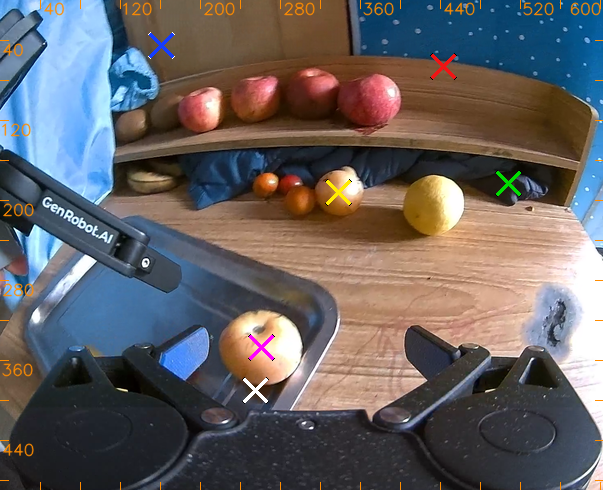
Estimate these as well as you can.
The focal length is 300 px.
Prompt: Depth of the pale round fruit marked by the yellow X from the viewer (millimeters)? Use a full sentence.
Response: In this image, the depth of the pale round fruit marked by the yellow X is roughly 285 millimeters.

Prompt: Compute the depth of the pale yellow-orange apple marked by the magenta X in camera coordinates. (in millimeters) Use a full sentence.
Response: The distance between the lens and the pale yellow-orange apple marked by the magenta X is 164 millimeters.

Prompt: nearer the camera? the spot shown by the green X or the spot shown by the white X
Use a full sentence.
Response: Of the spot shown by the green X and the spot shown by the white X, nearest the camera position is the spot shown by the white X.

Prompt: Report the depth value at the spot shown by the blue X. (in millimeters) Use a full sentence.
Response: The depth at the spot shown by the blue X is 364 millimeters.

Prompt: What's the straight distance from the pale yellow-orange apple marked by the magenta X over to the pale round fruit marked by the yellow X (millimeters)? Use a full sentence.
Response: The distance from the pale yellow-orange apple marked by the magenta X to the pale round fruit marked by the yellow X is 172 millimeters.

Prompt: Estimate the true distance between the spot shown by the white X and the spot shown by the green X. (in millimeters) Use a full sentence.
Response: The 3D distance between the spot shown by the white X and the spot shown by the green X comes to 335 millimeters.

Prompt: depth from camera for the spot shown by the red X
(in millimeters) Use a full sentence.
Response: The z-distance from the camera to the spot shown by the red X is 305 millimeters.

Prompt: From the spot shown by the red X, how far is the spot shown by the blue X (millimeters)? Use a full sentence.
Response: The actual distance between the spot shown by the red X and the spot shown by the blue X is close to 411 millimeters.

